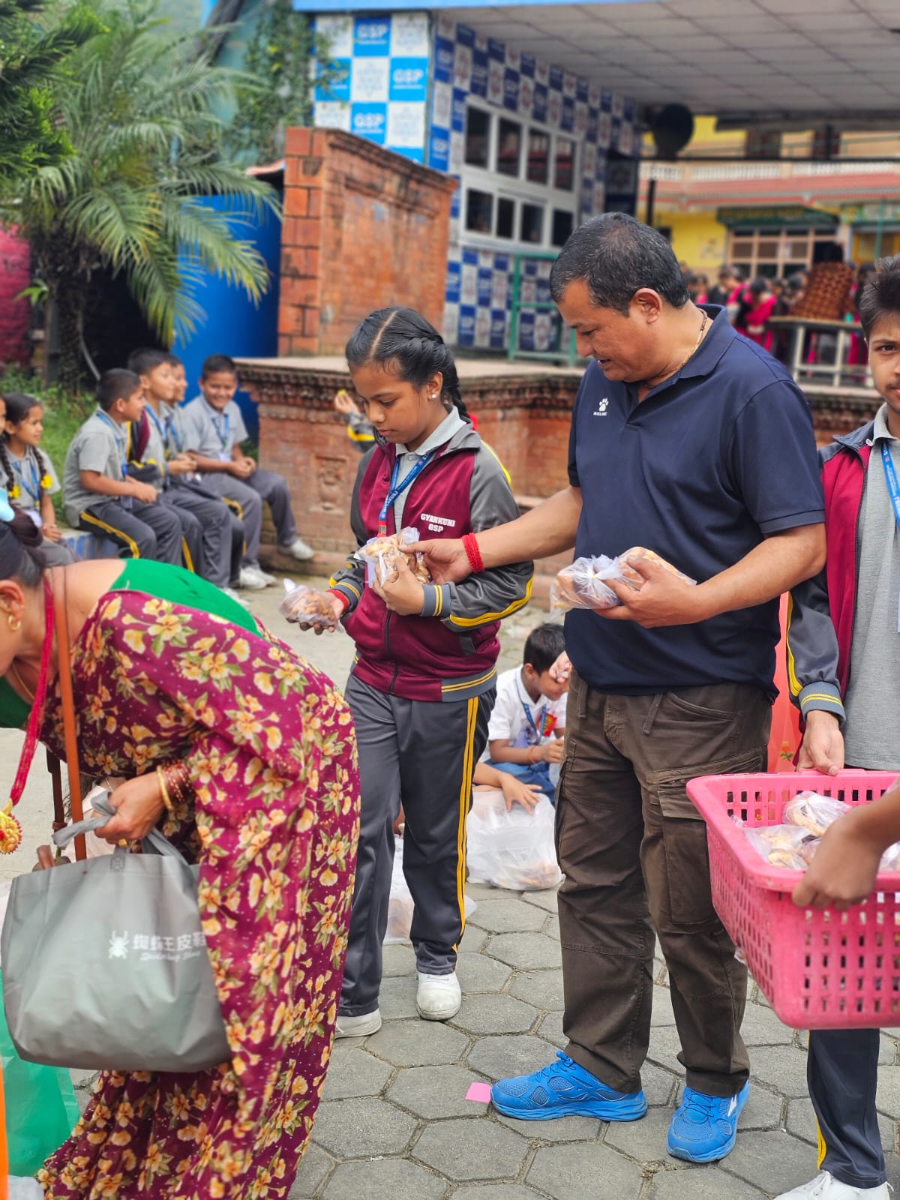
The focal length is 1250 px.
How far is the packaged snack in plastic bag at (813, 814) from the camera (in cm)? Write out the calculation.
Edge pixels: (783, 822), (850, 808)
Actual size ≈ 12.8 cm
Size in the image = √((850 - 783)² + (822 - 808)²) = 68 px
Depth = focal length × actual size / size in the image = 1250 × 12.8 / 68 = 235.3 cm
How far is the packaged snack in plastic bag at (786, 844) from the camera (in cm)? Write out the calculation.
Edge pixels: (743, 831), (818, 844)
Actual size ≈ 13.4 cm
Size in the image = √((818 - 743)² + (844 - 831)²) = 76 px
Depth = focal length × actual size / size in the image = 1250 × 13.4 / 76 = 220.4 cm
